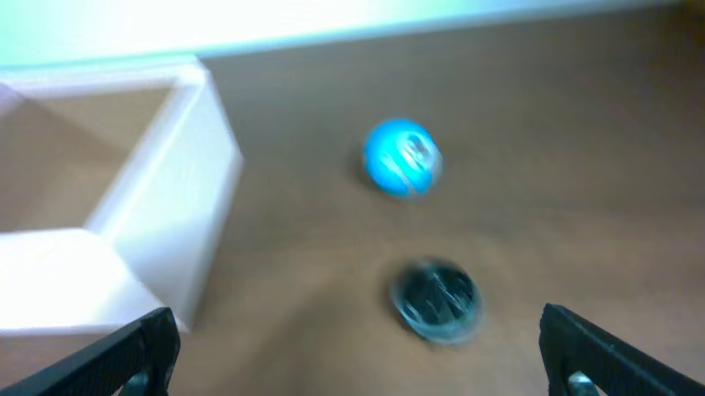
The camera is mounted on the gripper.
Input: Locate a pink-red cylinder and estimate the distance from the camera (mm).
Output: I can't find the pink-red cylinder in this picture.
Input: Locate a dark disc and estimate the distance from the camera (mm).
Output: (438, 297), 219 mm
